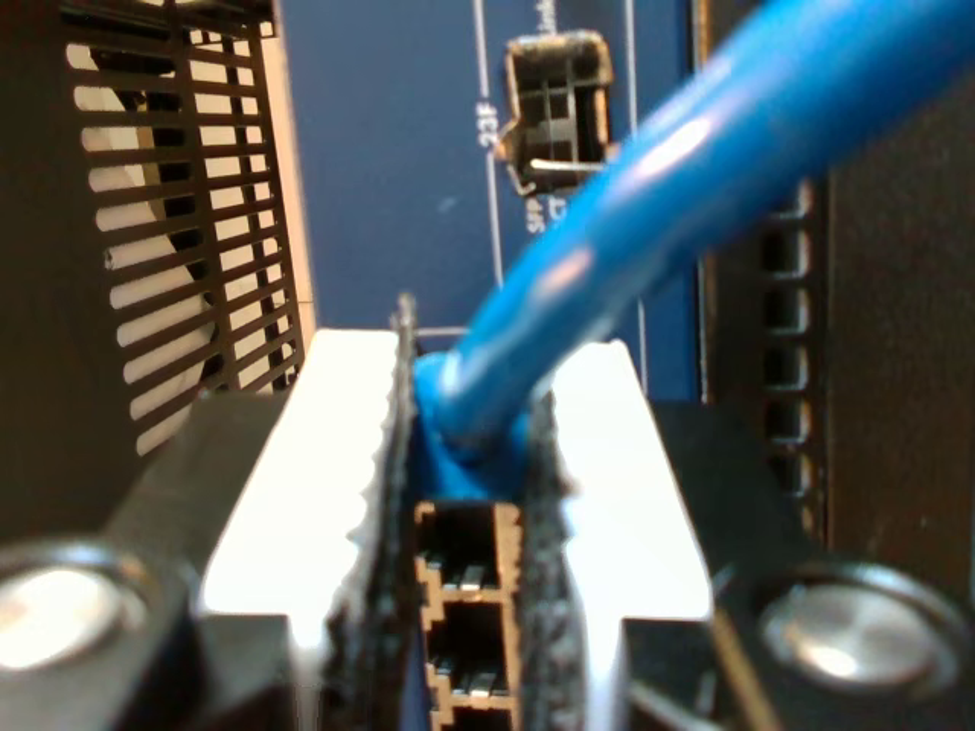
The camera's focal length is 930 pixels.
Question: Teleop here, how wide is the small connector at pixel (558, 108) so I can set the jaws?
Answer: The small connector at pixel (558, 108): about 1.0 centimetres.

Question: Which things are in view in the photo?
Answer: Gripper jaws, cable, panel, ports, slatted grille

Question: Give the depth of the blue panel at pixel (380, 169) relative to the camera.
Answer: The depth is 10.3 centimetres.

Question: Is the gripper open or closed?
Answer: The gripper is partly closed, with its jaws on either side of the end of a cable.

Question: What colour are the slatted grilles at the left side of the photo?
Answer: Dark brown or black

